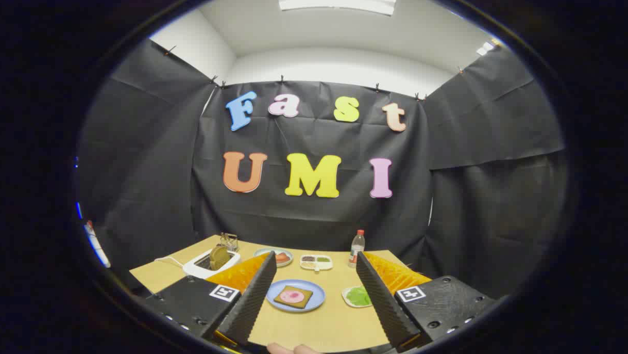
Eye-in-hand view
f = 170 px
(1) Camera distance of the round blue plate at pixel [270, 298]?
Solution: ~0.386 m
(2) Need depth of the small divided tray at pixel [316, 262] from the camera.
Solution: ~0.721 m
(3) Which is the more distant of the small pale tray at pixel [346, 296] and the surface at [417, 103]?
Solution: the surface at [417, 103]
